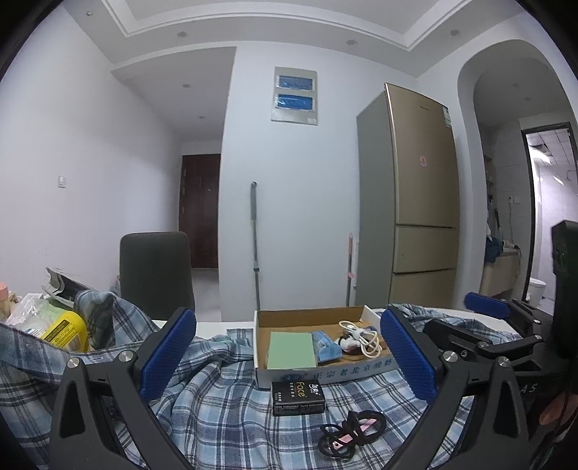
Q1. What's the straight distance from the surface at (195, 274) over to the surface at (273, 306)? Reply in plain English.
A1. That's roughly 2.71 m.

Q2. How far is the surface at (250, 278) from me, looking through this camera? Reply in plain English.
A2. Looks like 1.45 m.

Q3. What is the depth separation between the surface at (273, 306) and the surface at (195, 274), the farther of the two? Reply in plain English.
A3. 2.21 m.

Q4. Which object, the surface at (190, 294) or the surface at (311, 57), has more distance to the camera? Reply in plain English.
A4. The surface at (311, 57) lies farther out.

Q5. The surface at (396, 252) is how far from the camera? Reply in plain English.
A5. Its depth is about 1.05 m.

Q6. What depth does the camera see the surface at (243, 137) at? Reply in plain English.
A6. The camera is 1.36 m from the surface at (243, 137).

